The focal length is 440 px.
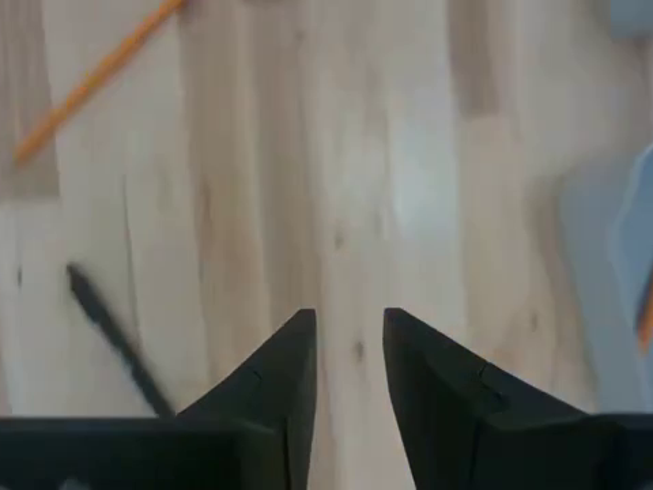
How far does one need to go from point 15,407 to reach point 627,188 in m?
0.435

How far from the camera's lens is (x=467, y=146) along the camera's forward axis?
29.3 cm

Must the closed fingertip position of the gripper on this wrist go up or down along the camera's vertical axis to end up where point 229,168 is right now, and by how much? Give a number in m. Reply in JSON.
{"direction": "up", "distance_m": 0.069}

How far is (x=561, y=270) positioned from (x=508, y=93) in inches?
4.81

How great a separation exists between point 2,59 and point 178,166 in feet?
0.443

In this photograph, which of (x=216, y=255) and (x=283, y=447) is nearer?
(x=283, y=447)

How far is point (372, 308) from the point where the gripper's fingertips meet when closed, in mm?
187

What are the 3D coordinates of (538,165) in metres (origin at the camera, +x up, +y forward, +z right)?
(0.052, 0.296, 0.139)

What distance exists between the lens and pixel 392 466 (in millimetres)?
298

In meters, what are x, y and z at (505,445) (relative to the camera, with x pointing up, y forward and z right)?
(-0.024, 0.053, 0.021)

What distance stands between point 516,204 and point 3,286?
1.132 ft

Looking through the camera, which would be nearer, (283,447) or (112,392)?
(283,447)

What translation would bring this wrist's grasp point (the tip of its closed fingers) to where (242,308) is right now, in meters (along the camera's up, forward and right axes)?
(-0.023, 0.180, -0.062)

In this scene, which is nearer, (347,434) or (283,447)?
(283,447)

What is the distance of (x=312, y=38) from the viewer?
28.6cm

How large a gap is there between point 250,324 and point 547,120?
237 millimetres

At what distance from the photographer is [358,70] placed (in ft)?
0.944

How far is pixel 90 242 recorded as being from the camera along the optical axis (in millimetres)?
284

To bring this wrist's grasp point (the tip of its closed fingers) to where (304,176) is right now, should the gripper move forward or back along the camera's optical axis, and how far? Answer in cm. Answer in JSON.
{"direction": "forward", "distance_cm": 17.9}

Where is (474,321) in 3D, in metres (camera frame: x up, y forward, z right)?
(-0.051, 0.298, 0.098)

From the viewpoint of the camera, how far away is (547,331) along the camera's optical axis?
300mm

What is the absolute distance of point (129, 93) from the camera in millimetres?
281

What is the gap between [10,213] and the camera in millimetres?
280

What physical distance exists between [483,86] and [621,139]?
0.322ft

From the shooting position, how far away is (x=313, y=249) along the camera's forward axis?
291mm
